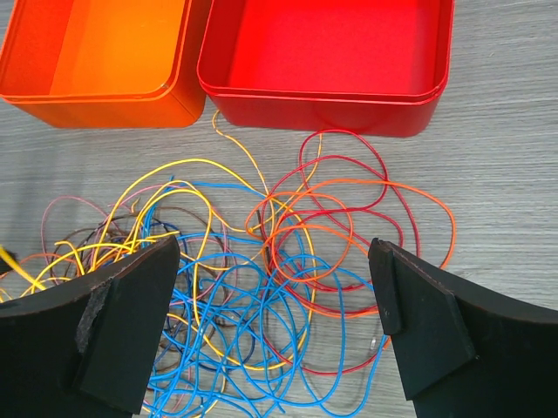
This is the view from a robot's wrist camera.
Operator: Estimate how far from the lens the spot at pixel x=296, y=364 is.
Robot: around 24.8 centimetres
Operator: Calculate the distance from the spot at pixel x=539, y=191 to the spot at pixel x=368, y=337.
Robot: around 16.6 centimetres
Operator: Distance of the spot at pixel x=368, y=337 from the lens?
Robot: around 25.1 centimetres
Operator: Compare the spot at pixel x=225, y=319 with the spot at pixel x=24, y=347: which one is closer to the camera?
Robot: the spot at pixel x=24, y=347
